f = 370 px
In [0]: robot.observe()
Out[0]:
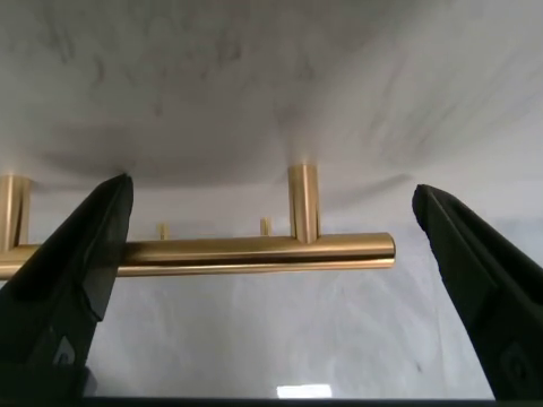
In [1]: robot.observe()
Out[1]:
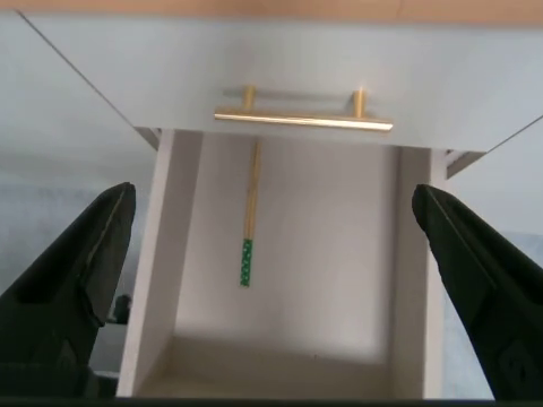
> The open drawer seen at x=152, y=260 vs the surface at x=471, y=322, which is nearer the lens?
The surface at x=471, y=322 is the nearer one.
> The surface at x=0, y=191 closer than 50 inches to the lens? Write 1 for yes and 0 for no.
1
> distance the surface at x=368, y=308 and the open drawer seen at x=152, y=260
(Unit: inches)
I'd say 12.9 inches.
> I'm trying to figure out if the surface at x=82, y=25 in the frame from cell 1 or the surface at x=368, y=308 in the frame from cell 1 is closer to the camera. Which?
Looks like the surface at x=82, y=25 in the frame from cell 1.
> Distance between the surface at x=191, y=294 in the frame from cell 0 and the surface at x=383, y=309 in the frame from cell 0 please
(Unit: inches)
That's roughly 10.4 inches.
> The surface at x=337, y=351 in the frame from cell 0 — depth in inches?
Close to 20.0 inches.
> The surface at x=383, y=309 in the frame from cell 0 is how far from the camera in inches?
Approximately 20.5 inches.
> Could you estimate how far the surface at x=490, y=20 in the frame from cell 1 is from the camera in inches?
The surface at x=490, y=20 in the frame from cell 1 sits about 8.2 inches away.
